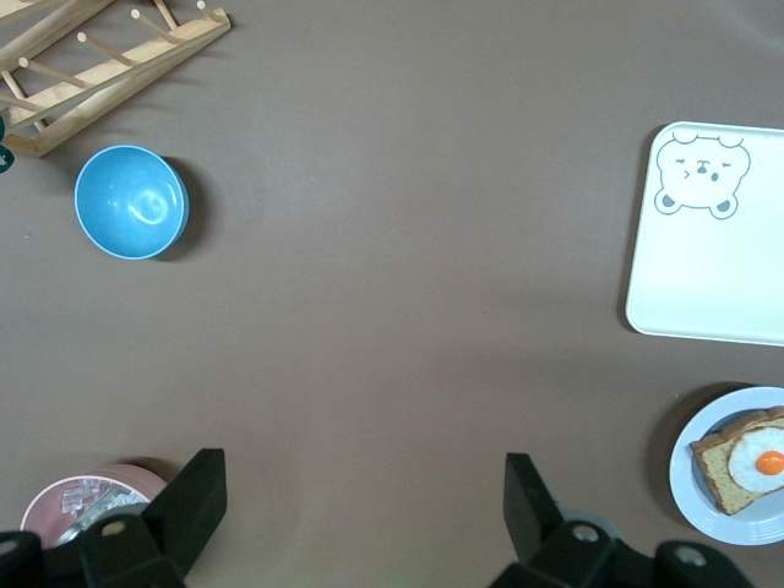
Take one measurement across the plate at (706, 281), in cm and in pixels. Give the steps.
Real span ~ 26.7 cm
Edge pixels: (703, 338), (721, 125)
Apparent span = sqrt((721 - 703)**2 + (338 - 125)**2) = 214 px
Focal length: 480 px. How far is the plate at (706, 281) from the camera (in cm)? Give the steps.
Distance from the camera = focal length * real span / apparent span = 480 * 26.7 / 214 = 59.9 cm
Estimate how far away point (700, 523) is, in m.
0.623
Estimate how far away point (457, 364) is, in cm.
63.6
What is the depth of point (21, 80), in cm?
60.1
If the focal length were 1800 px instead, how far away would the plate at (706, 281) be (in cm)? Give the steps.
Distance from the camera = focal length * real span / apparent span = 1800 * 26.7 / 214 = 224.6 cm
